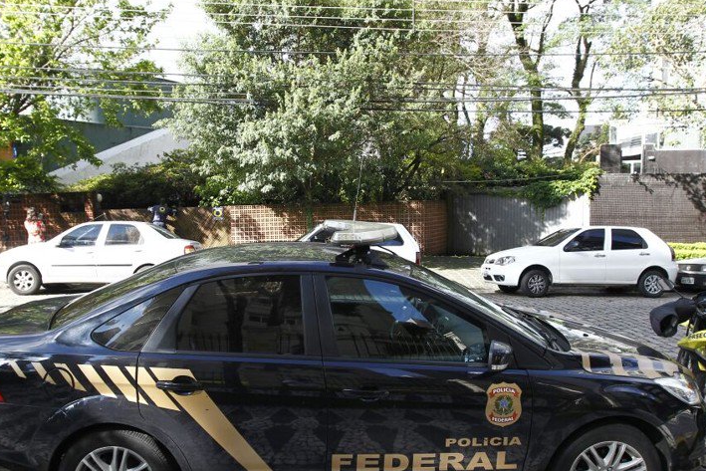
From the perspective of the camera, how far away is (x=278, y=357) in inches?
126

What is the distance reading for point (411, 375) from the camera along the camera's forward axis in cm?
321

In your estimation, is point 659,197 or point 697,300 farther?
point 659,197

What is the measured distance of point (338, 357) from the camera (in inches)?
127

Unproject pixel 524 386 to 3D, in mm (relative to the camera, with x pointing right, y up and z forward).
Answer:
(942, -839, 3296)

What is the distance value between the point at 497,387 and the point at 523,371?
18 centimetres

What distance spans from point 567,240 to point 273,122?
7.49 meters

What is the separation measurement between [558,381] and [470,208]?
736 inches

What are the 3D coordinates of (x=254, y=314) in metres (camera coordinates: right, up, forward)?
(-0.56, -0.45, 3.32)

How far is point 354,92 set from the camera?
49.3ft

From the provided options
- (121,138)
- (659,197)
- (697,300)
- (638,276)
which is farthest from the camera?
(121,138)

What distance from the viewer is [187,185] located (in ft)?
64.7

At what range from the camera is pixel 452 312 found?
3455 mm

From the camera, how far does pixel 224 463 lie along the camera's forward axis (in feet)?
10.4

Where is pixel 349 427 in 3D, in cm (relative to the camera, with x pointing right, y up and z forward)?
(-2, -104, 318)

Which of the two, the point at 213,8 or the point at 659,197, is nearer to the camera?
the point at 213,8

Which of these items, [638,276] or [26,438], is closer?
[26,438]

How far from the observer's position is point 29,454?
314 centimetres

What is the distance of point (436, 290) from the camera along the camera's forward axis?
3.47 metres

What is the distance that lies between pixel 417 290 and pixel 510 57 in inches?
686

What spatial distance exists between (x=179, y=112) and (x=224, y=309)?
45.2 feet

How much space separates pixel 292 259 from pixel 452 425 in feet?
4.34

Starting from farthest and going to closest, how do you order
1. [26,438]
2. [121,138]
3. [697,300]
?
[121,138] → [697,300] → [26,438]
